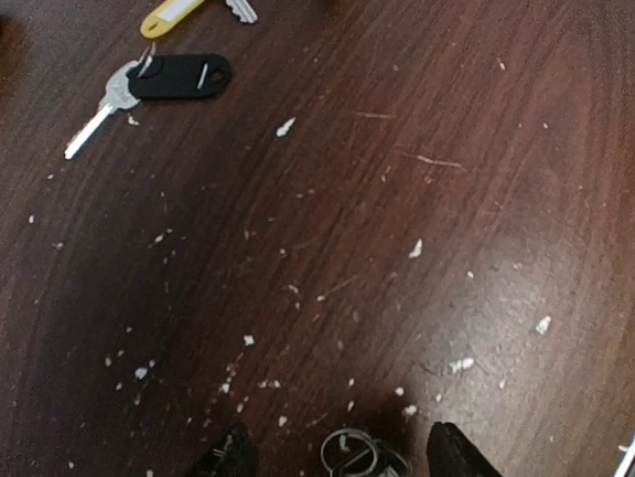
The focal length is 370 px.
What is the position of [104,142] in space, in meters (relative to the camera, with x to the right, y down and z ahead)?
(-0.093, -0.042, 0.140)

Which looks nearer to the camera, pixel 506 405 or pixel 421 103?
pixel 506 405

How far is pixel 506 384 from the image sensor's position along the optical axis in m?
0.107

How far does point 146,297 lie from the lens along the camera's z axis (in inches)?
4.90

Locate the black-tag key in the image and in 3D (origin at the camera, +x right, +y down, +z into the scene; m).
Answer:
(141, 85), at (-0.077, -0.067, 0.141)

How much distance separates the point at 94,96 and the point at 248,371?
143 millimetres

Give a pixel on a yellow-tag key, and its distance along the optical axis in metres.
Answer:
(180,8), 0.149 metres

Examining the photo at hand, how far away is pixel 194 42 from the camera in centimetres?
14.7

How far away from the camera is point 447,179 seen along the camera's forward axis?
12.3cm

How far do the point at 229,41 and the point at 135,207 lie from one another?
8.1 centimetres

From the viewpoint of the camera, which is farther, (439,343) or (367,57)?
(367,57)

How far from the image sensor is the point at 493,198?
12.0cm

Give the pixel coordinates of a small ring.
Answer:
[362, 466]

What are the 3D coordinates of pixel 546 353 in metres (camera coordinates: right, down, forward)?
(0.079, 0.040, 0.107)

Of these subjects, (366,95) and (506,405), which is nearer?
(506,405)

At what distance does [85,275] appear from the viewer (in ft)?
0.422

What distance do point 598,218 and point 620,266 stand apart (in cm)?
2.1

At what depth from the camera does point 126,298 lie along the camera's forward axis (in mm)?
125

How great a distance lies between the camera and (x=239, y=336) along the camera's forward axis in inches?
4.67
